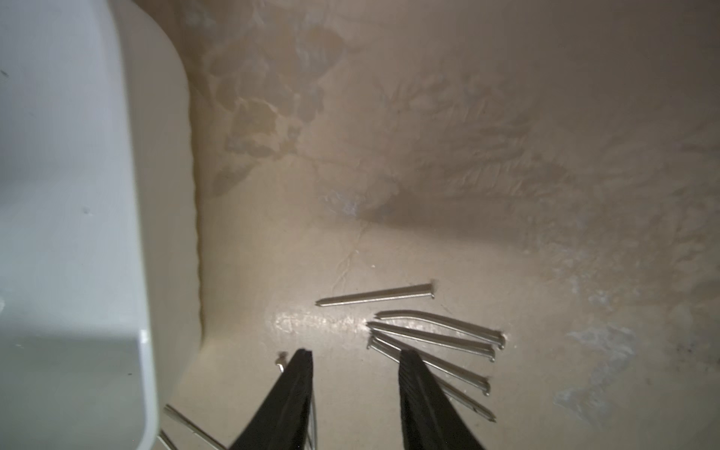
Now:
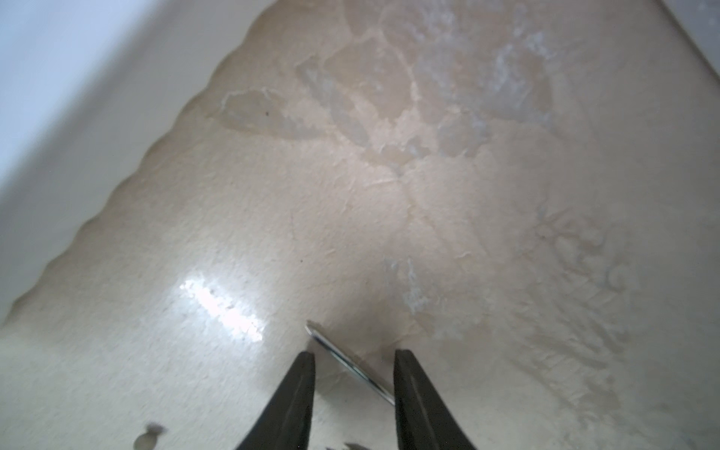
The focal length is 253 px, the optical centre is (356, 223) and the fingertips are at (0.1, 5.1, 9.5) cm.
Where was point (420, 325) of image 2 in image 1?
[365, 220]
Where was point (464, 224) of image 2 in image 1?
[346, 146]
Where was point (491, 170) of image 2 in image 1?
[337, 106]
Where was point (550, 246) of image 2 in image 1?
[408, 111]
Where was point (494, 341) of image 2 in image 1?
[418, 195]
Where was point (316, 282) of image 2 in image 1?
[298, 236]
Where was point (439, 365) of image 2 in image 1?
[395, 233]
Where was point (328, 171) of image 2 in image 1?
[265, 179]
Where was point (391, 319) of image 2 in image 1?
[347, 227]
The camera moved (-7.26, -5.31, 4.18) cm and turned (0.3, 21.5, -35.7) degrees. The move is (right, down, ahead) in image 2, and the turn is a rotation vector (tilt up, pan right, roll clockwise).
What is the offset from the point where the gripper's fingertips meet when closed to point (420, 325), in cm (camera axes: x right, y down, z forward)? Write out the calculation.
Same point in image 1: (365, 220)
Lens distortion: small
With the camera's turn undone = (365, 220) rotated by (-0.3, -21.5, 35.7) degrees = (273, 197)
Parallax in x = 273 - 420 = -147 px
Pixels from centre = 273 - 356 = -83 px
Depth = (focal length × move right - pixels from centre × move ahead) / parallax = (253 × (-7.26) - (-83) × 4.18) / (-147) = (-1836.78 - (-346.94)) / (-147) = -1489.84 / (-147) = 10.1 cm
Right of the camera ≈ 2.6 cm
Down from the camera ≈ 3.8 cm
Offset = (right, down, depth) - fingertips = (2.6, 3.8, 10.1) - (0.1, 5.1, 9.5) = (2.5, -1.3, 0.6) cm
If I closed now, would that point be between the fingertips? maybe
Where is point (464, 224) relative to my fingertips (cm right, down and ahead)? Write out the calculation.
Same point in image 1: (346, 146)
Lens distortion: small
With the camera's turn undone = (346, 146) rotated by (-0.3, -21.5, 35.7) degrees = (303, 123)
Parallax in x = 303 - 464 = -161 px
Pixels from centre = 303 - 356 = -53 px
Depth = (focal length × move right - pixels from centre × move ahead) / parallax = (253 × (-7.26) - (-53) × 4.18) / (-161) = (-1836.78 - (-221.54)) / (-161) = -1615.24 / (-161) = 10.0 cm
Right of the camera = (x - centre x) × depth / focal length = (464 - 356) × 10.0 / 253 = 4.3 cm
Down from the camera = (y - centre y) × depth / focal length = (224 - 223) × 10.0 / 253 = 0.0 cm
Offset = (right, down, depth) - fingertips = (4.3, 0.0, 10.0) - (0.1, 5.1, 9.5) = (4.2, -5.1, 0.5) cm
If I closed now, would that point be between the fingertips? no
